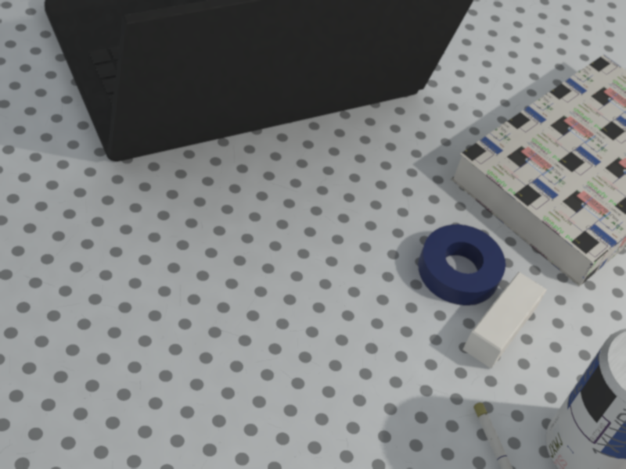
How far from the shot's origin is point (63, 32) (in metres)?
0.97

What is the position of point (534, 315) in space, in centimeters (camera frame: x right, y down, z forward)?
(18.0, 6.6, 87.0)

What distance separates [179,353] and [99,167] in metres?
0.19

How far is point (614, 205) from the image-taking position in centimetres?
91.0

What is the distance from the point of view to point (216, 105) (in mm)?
881

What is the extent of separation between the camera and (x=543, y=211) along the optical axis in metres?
0.89

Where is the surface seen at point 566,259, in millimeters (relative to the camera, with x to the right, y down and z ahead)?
(211, 21, 892)

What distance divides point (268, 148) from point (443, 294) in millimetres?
205

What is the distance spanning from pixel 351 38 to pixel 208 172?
0.17 m

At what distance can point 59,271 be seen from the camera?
0.83 metres

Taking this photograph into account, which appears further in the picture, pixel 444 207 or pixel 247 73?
pixel 444 207

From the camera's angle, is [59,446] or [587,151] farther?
[587,151]

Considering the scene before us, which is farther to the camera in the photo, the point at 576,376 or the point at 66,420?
the point at 576,376

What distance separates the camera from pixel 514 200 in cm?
90.3

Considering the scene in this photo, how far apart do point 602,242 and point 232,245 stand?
0.30 meters

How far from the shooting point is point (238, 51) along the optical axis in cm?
81.9

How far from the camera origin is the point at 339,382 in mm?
805
